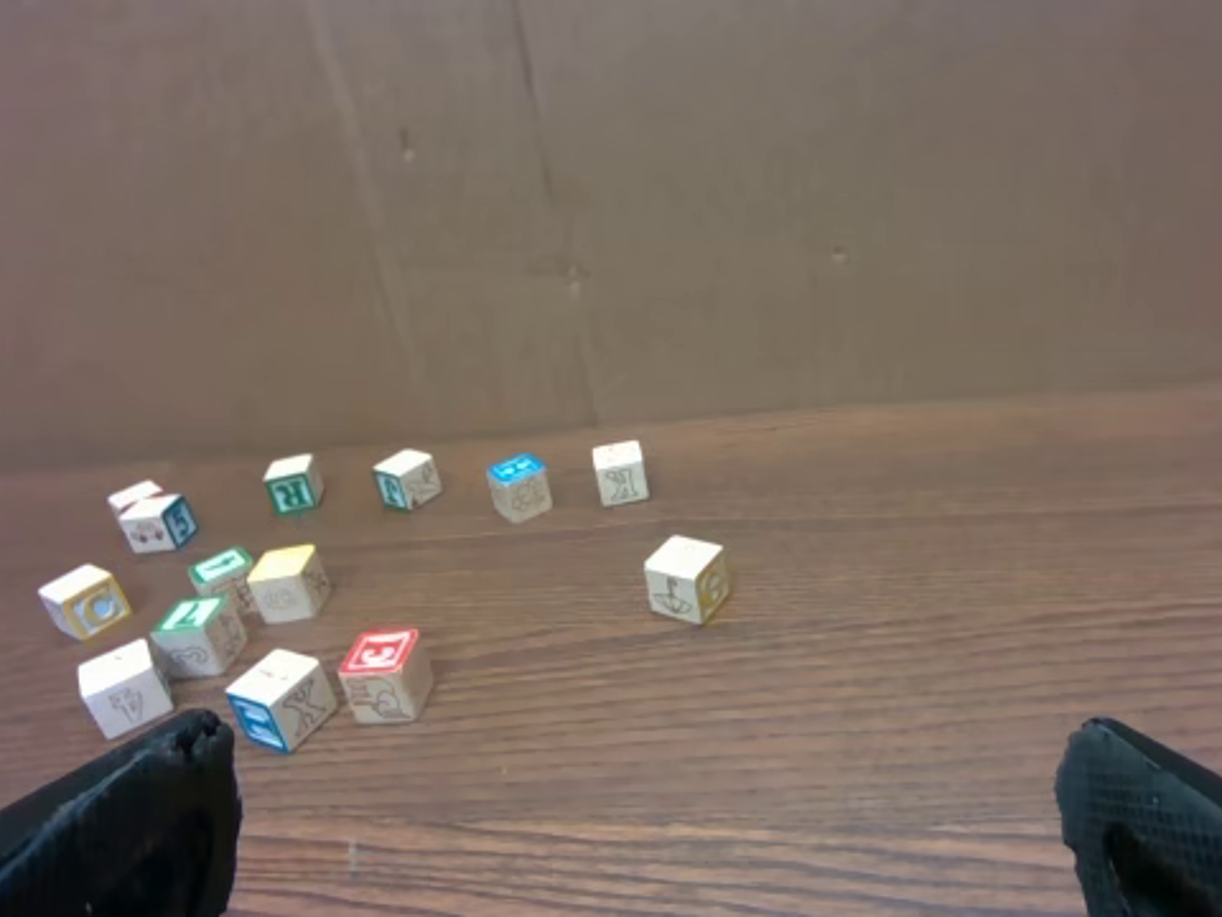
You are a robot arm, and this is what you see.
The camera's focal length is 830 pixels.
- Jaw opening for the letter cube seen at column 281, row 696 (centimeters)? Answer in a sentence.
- The true width of the letter cube seen at column 281, row 696 is 4.2 cm.
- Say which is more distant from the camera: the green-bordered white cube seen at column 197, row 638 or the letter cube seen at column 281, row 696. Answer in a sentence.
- Of the green-bordered white cube seen at column 197, row 638 and the letter cube seen at column 281, row 696, the more distant from the viewpoint is the green-bordered white cube.
